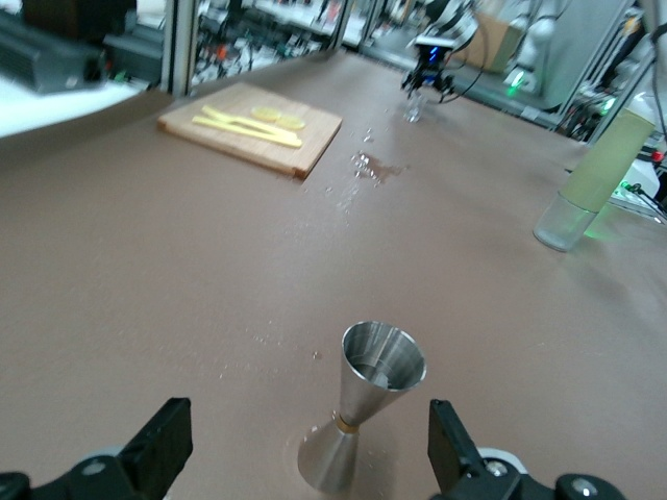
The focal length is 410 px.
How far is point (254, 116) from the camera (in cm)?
71.9
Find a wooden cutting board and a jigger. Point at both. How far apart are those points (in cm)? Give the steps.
Wooden cutting board: at (240, 98), depth ≈ 78.4 cm
Jigger: at (383, 359), depth ≈ 23.5 cm
Gap in the image plane ≈ 42.5 cm
Depth gap = 78.4 - 23.5 = 54.9 cm
Distance = √(gap in the image plane² + depth gap²) = √(42.5² + 54.9²) = 69.4 cm
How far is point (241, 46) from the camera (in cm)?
119.9
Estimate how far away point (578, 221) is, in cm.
66.3
